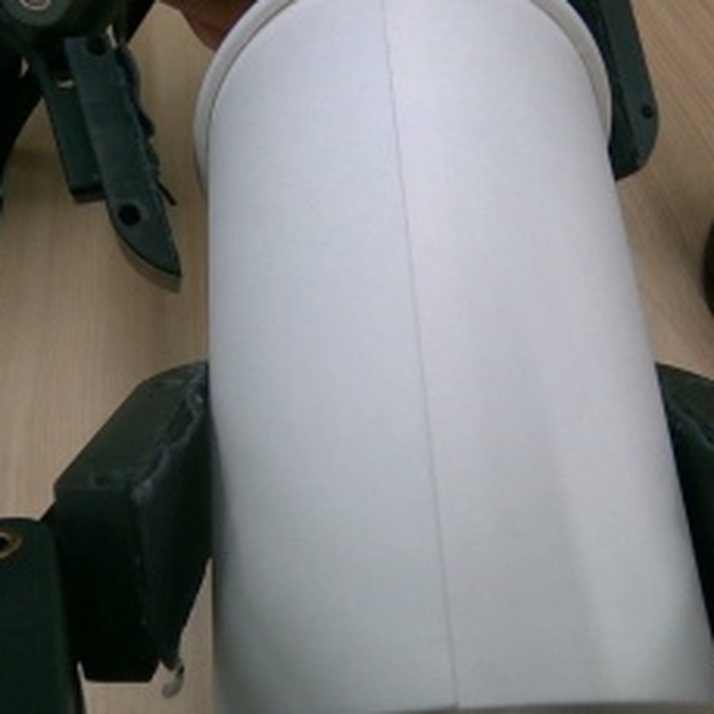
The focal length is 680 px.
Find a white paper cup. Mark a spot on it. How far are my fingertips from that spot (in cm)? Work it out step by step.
Where the fingertips would meet: pixel (420, 413), depth ≈ 11.2 cm
White paper cup: pixel (441, 388), depth ≈ 6.7 cm
Forward = object depth - fingertip depth = 6.7 - 11.2 = -4.5 cm
Right of the fingertips ≈ -0.2 cm
Down from the fingertips ≈ -0.5 cm
Distance = sqrt(forward^2 + right^2 + down^2) = sqrt((-4.5)^2 + (-0.2)^2 + (-0.5)^2) = 4.5 cm
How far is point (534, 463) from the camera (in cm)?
6.5
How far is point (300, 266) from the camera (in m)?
0.08
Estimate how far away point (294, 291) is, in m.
0.08
